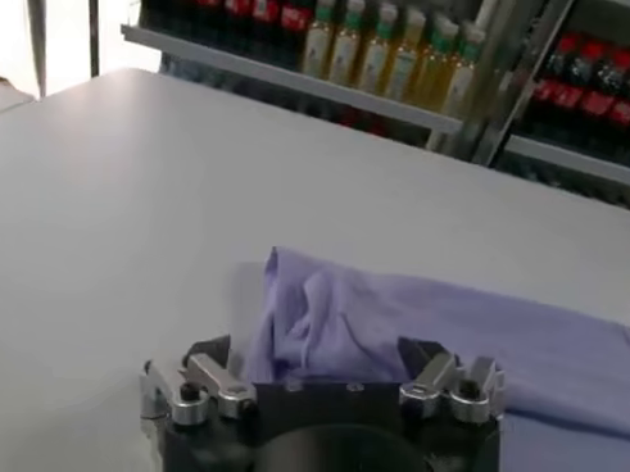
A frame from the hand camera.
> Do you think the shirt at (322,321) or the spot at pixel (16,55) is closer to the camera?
The shirt at (322,321)
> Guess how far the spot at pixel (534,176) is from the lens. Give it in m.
Around 1.268m
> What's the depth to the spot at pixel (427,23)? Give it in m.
Around 1.060m
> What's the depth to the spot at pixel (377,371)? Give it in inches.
Around 10.0in
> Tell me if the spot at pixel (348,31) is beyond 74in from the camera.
No
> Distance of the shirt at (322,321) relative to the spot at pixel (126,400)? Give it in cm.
Around 11.4cm
